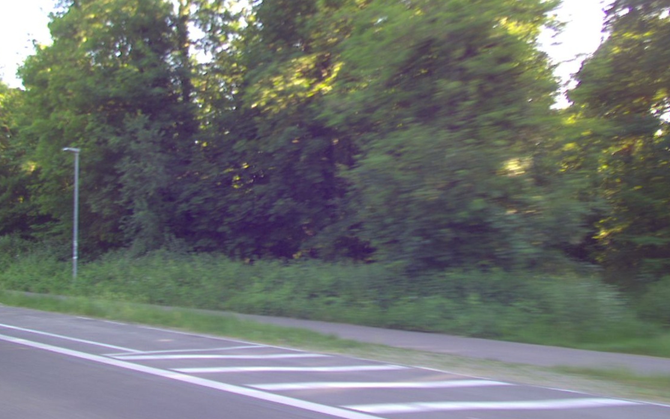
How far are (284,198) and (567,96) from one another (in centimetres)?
1137

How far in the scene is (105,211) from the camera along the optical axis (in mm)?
26692

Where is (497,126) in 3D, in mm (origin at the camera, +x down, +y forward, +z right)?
(-1983, 15299, 4013)

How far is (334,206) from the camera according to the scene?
24734mm

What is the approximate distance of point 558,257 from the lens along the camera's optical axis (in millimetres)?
14857

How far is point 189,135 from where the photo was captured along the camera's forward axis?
97.4 ft

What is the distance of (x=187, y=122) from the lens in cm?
2606

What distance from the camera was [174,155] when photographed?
26352 millimetres

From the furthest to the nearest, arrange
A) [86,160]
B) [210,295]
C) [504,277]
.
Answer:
[86,160] → [210,295] → [504,277]

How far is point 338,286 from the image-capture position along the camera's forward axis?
15306 millimetres

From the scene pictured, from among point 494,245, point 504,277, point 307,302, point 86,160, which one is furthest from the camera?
point 86,160

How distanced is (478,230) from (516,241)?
3.30 feet

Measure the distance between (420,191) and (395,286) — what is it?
2494 mm

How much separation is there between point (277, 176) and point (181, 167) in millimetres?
6043

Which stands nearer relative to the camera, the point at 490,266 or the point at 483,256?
the point at 490,266

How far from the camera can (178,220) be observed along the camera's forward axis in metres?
26.2

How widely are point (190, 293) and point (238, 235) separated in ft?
23.6

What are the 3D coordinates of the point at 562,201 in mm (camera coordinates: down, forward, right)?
(-160, 13564, 4971)

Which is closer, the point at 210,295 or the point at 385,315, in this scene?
the point at 385,315

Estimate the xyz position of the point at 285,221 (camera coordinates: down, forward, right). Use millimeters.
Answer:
(479, 24978, -2093)

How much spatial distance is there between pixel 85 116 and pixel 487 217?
2268cm

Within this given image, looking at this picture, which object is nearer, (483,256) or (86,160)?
(483,256)

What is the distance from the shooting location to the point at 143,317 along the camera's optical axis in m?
12.6
